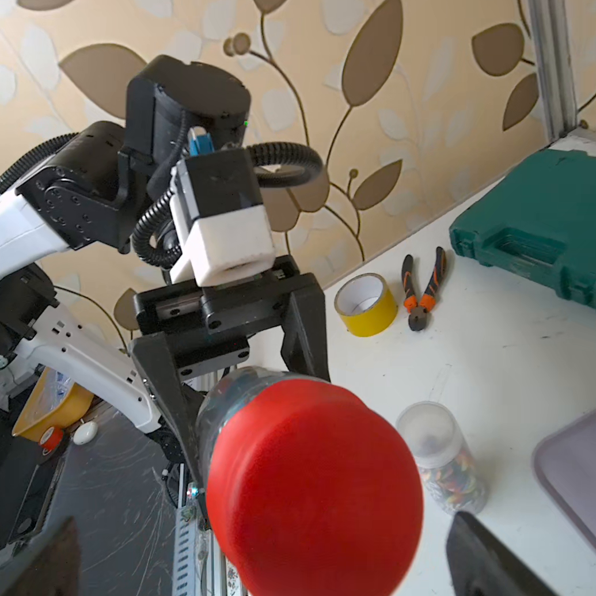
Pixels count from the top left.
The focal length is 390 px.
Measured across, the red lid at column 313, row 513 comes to 2.2 inches.
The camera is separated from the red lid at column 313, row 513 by 4.1 inches.
